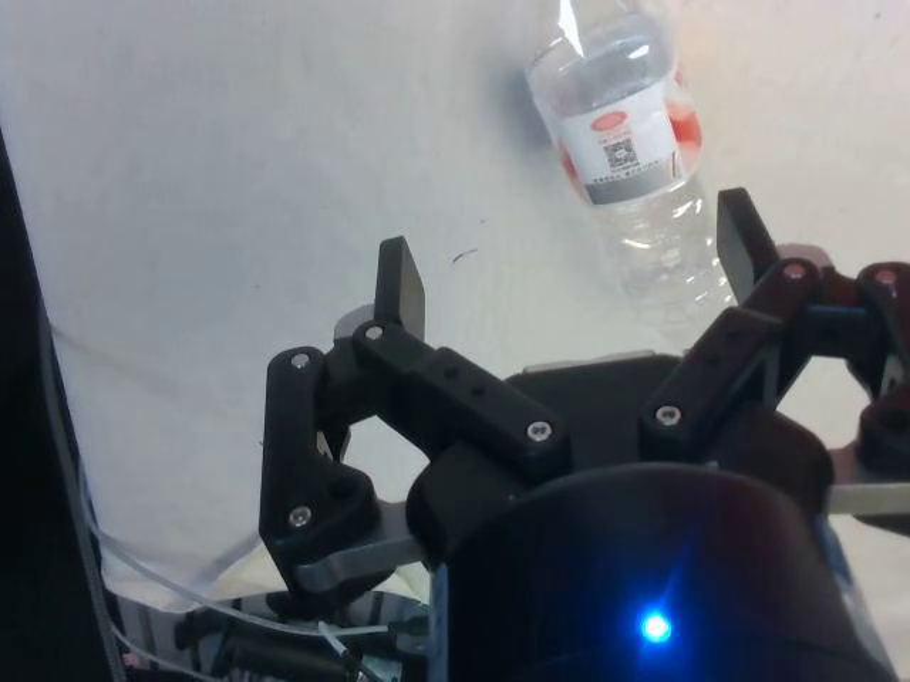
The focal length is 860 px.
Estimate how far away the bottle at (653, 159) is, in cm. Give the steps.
Physical size ≈ 5.4 cm
Edge pixels: (574, 184), (700, 145)
Size in the image = √((700 - 574)² + (184 - 145)²) = 132 px
Distance from the camera = focal length × physical size / size in the image = 860 × 5.4 / 132 = 35.2 cm
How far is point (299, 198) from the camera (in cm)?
44.6
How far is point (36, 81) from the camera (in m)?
0.400
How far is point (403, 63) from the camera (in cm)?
39.3
